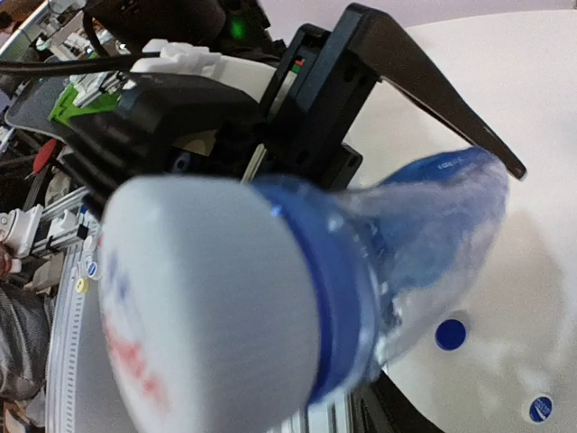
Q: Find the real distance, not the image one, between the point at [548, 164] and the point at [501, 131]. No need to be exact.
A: 77 millimeters
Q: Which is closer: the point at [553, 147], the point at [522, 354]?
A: The point at [522, 354]
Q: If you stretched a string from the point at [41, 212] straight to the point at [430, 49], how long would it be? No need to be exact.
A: 1016 millimeters
